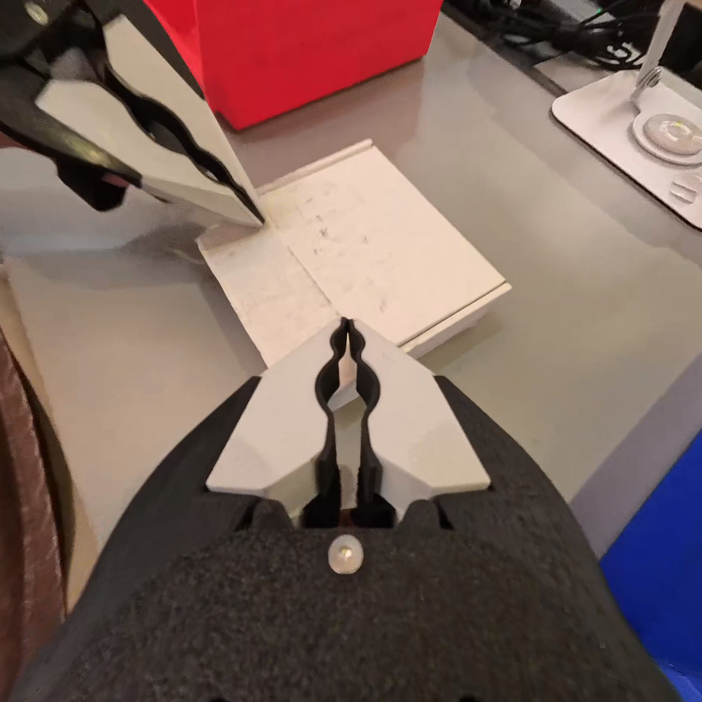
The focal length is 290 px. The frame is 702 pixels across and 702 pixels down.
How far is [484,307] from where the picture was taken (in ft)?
0.613

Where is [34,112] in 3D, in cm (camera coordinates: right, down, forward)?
(-13.3, -10.1, 12.4)

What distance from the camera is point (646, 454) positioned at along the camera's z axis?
0.206 metres

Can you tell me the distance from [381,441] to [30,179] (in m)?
0.395

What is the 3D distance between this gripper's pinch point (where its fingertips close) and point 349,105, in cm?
31.1

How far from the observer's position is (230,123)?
0.991 feet

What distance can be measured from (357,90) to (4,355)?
43.8cm

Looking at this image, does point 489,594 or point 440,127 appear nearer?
point 489,594

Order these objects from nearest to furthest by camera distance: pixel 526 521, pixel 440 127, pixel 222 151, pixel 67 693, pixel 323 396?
pixel 67 693 → pixel 526 521 → pixel 323 396 → pixel 222 151 → pixel 440 127

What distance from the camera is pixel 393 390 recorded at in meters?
0.090

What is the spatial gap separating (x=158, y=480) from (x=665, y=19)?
19.52 inches

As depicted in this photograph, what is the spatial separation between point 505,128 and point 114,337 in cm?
43.2

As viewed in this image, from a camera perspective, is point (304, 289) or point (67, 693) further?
point (304, 289)

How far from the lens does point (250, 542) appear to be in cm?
5.1

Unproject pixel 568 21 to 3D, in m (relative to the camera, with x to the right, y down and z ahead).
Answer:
(0.263, -0.398, 0.356)

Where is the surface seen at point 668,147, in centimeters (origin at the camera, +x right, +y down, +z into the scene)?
(33.5, -21.5, 31.1)

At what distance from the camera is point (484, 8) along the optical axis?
391mm

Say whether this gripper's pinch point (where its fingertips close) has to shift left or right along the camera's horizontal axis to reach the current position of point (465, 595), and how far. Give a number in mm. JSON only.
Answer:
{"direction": "right", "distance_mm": 18}

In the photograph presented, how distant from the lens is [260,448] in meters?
0.072

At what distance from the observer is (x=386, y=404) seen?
0.085m

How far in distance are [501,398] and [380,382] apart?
6.32 inches

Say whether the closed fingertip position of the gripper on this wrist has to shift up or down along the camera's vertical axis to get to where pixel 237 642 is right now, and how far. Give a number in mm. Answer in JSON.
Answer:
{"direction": "down", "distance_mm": 55}

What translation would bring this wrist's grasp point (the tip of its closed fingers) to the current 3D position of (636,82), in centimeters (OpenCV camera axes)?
(32.6, -29.1, 18.3)

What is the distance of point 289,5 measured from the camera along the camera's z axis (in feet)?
0.787

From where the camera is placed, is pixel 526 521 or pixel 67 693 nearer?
pixel 67 693

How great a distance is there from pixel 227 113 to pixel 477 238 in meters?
0.268

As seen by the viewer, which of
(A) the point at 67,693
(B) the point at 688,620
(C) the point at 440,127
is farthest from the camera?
(C) the point at 440,127
